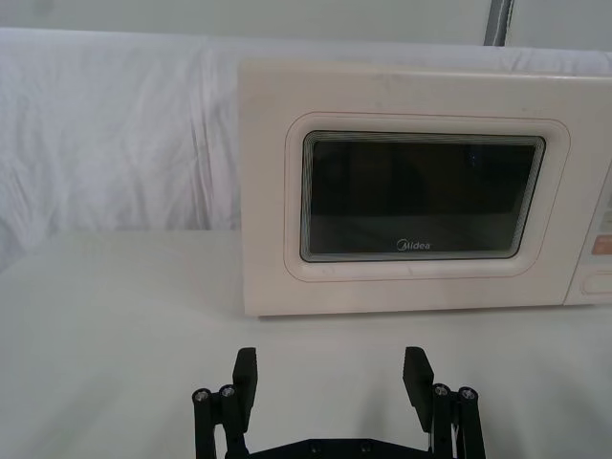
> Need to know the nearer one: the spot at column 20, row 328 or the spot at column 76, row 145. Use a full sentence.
Between the spot at column 20, row 328 and the spot at column 76, row 145, the one closer to the camera is the spot at column 20, row 328.
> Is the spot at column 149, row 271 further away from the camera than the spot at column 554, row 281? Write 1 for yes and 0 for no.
1
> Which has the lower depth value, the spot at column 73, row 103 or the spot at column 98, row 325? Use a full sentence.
Comparing how far the spot at column 73, row 103 and the spot at column 98, row 325 are from the camera, the nearer is the spot at column 98, row 325.
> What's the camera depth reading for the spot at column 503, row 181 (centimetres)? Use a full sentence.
The spot at column 503, row 181 lies at roughly 36.4 centimetres from the camera.
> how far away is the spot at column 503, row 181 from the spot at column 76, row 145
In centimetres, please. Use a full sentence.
Between the spot at column 76, row 145 and the spot at column 503, row 181, the distance is 65.2 centimetres.
